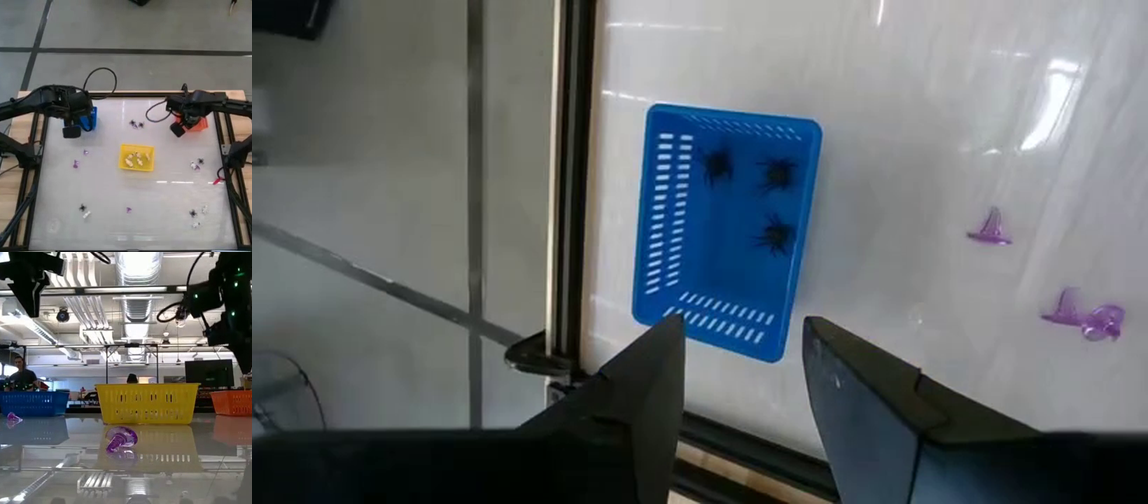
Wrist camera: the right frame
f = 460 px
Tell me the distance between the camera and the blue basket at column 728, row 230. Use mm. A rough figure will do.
roughly 344 mm
